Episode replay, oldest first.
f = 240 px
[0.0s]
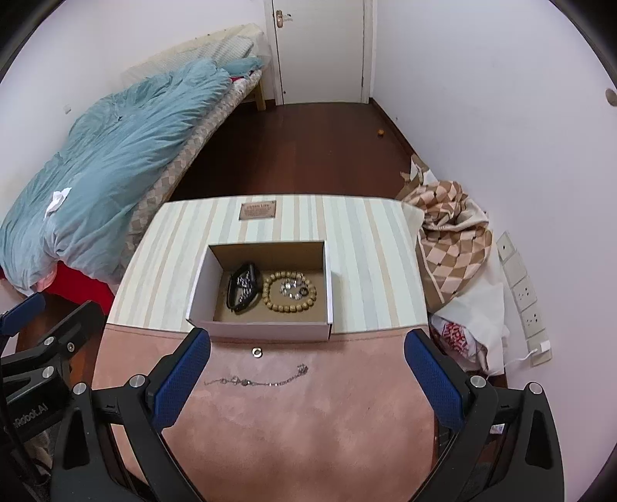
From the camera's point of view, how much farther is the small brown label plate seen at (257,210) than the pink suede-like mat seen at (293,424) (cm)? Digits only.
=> 21.2
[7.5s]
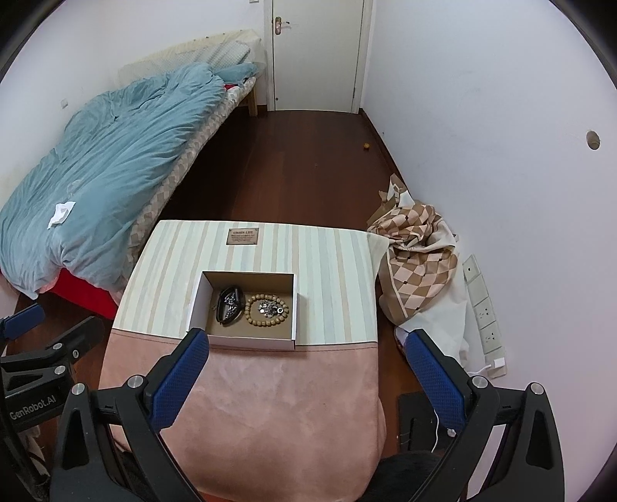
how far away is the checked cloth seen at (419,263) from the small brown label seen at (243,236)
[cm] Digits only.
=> 61.9
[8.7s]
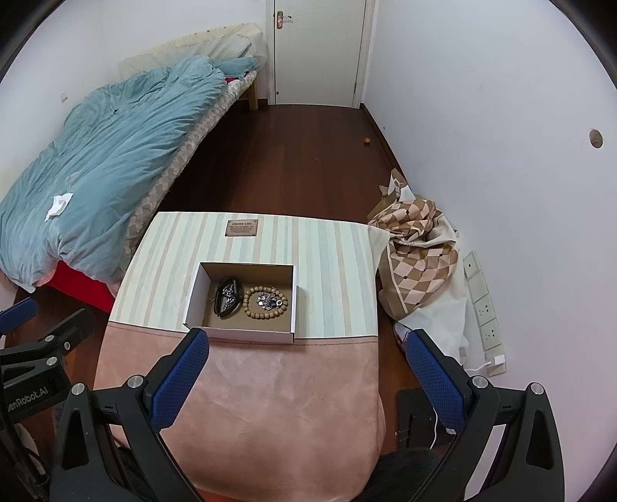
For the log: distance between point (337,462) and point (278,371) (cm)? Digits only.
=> 19.1
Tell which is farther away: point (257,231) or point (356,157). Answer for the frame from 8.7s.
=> point (356,157)
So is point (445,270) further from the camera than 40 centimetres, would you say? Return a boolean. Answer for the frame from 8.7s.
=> true
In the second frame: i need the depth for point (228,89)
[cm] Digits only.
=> 125.7
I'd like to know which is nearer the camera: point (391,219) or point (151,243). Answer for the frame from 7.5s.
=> point (151,243)
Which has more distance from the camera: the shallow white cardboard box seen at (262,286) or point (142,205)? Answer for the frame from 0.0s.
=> point (142,205)
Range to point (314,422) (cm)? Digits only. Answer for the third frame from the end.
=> 25.1
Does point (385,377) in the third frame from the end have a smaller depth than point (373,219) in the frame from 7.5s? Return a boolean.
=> true
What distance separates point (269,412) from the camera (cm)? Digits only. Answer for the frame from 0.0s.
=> 26.0
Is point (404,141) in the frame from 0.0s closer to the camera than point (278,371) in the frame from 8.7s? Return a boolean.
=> false
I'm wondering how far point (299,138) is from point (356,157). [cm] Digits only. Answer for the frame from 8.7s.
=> 45.3
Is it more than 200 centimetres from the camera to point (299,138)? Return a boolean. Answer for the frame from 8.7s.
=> false
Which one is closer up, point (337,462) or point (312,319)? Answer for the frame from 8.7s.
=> point (337,462)
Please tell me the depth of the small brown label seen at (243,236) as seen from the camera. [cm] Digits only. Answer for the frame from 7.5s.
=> 54.2
